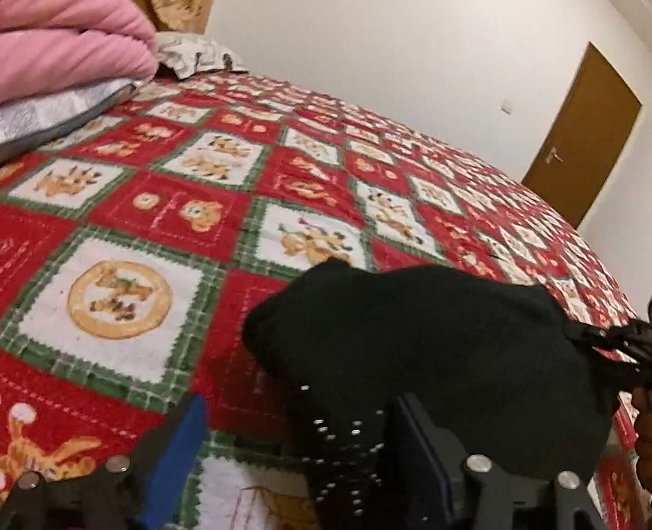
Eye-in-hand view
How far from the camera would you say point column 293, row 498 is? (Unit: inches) Somewhere near 3.8 in.
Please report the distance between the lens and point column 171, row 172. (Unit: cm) It's 24.9 cm away.
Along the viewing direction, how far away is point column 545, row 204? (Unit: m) It's about 1.214 m away.
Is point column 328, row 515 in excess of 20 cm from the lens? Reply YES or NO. NO.
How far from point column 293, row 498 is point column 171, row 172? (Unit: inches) Roughly 9.9 in in a straight line.
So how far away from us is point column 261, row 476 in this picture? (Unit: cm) Looks like 10.0 cm.
